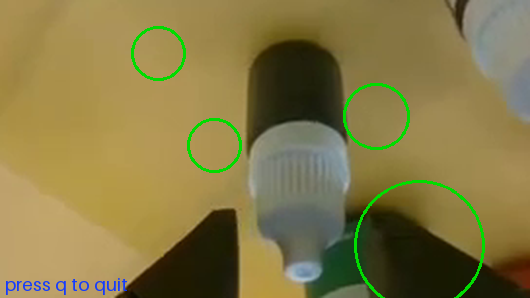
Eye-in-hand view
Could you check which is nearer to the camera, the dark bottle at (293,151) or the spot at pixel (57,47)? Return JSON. {"answer": "dark bottle at (293,151)"}
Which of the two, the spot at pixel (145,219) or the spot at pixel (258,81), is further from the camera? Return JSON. {"answer": "spot at pixel (145,219)"}
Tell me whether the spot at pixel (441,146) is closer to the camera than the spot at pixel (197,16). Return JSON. {"answer": false}
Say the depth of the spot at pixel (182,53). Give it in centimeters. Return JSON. {"answer_cm": 13.0}
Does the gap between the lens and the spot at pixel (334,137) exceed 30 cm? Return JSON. {"answer": false}
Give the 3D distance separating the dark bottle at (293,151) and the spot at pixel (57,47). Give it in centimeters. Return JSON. {"answer_cm": 5.7}
